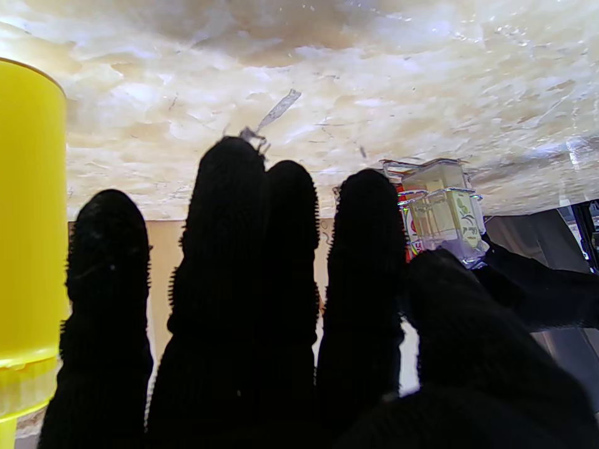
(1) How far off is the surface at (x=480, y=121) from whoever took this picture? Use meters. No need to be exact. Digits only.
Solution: 0.26
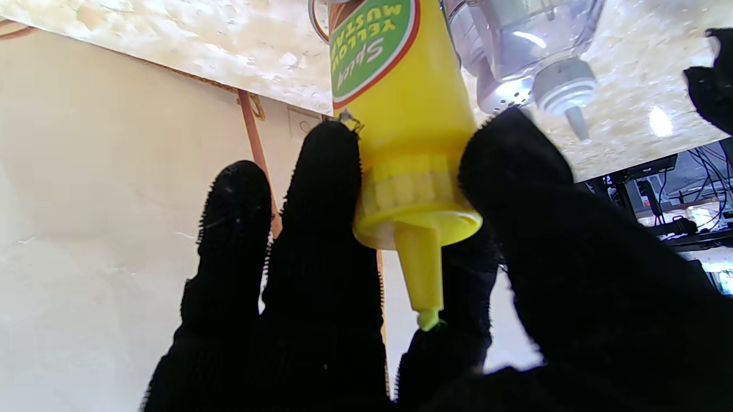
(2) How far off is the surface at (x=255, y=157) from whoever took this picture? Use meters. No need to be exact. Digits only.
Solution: 0.30
